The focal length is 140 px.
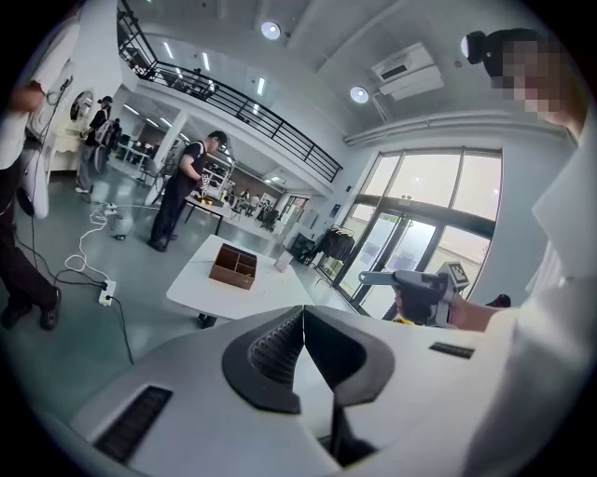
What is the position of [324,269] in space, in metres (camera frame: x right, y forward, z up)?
(0.703, 4.085, -0.954)

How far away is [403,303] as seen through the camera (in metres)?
0.259

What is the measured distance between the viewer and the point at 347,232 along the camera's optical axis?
3540 millimetres

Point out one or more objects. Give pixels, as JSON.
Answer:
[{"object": "box", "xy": [233, 266]}]

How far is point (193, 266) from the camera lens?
1.744 feet

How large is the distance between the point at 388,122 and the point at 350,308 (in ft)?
17.468

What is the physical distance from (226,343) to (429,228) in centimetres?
337.7

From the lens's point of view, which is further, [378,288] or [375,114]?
[375,114]

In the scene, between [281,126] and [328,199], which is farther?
[328,199]

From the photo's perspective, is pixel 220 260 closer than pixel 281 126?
Yes

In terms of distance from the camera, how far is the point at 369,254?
315.8 cm

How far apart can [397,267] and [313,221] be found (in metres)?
2.989

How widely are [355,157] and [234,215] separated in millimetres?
4886

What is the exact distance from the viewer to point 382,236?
3061mm

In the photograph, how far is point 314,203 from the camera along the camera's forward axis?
5328mm

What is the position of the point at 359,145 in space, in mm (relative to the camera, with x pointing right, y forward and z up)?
(2218, 4522, 3456)

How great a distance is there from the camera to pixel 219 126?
117.48 inches

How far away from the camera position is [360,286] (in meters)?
3.006
